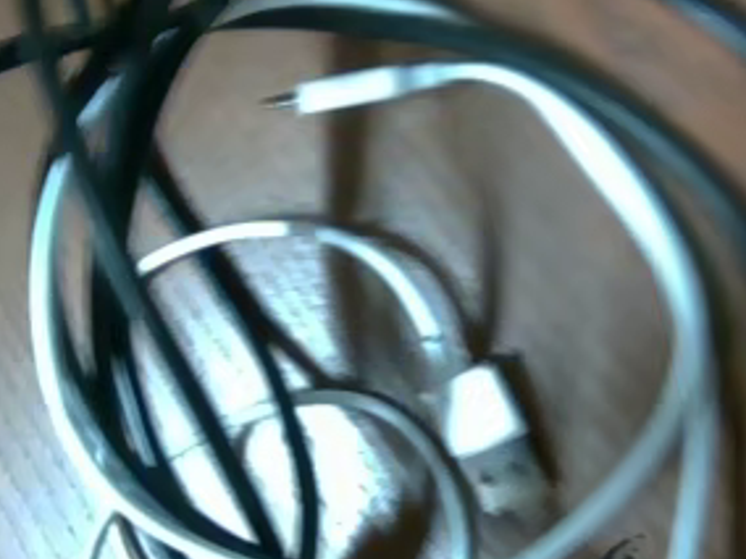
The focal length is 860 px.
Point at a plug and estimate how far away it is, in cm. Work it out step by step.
Pixel: (482, 415)
Edges: (461, 372), (522, 517)
Apparent span = sqrt((522 - 461)^2 + (517 - 372)^2) = 157 px
Real span ≈ 3.0 cm
Depth = focal length * real span / apparent span = 860 * 3.0 / 157 = 16.4 cm
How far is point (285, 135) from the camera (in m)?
0.17
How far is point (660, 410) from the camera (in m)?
0.15
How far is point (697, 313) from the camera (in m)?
0.14
